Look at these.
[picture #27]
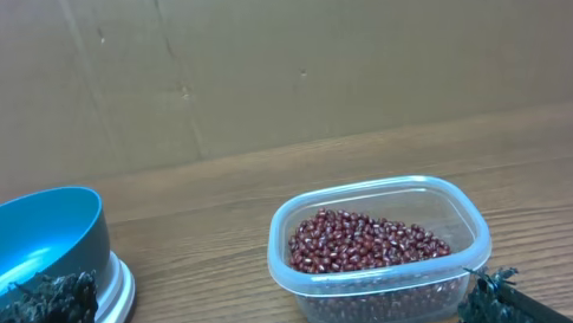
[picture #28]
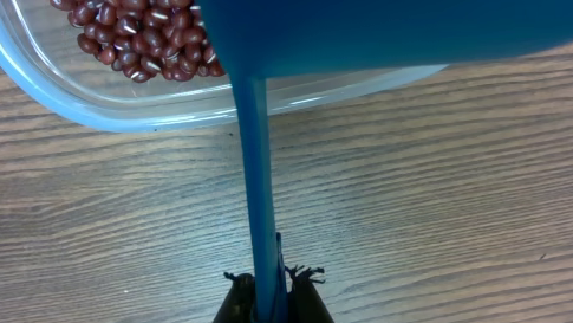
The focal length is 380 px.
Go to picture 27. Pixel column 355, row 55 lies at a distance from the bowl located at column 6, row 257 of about 0.503 m.
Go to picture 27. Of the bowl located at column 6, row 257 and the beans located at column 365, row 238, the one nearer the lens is the beans.
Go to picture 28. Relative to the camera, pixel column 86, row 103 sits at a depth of 0.120 m.
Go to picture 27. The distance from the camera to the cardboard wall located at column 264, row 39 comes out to 0.572 m.
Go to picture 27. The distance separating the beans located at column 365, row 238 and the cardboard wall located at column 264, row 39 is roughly 0.374 m.
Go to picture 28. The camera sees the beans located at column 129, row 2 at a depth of 0.122 m.
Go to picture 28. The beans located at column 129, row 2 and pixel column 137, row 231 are 0.143 m apart.
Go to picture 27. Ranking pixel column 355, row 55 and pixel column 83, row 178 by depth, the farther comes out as pixel column 83, row 178.
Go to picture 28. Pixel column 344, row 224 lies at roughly 0.229 m from the camera.
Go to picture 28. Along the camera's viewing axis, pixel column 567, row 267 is 0.252 m out.
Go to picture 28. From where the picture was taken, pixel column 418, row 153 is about 0.212 m away.
